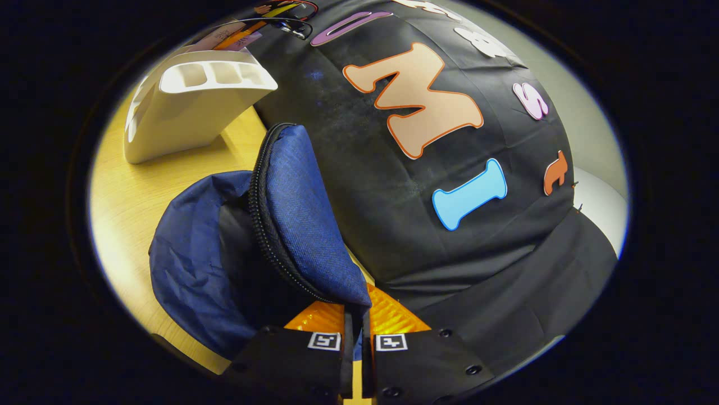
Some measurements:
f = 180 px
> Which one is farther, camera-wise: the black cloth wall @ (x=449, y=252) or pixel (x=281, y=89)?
black cloth wall @ (x=449, y=252)
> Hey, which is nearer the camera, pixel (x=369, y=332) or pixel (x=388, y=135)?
pixel (x=369, y=332)
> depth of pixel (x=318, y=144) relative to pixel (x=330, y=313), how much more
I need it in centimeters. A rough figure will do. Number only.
44
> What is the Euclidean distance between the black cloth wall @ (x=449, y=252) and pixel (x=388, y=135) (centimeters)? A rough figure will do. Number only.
52
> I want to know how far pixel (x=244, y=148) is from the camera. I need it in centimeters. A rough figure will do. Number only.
37
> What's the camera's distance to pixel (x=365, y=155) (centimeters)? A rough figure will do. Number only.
52
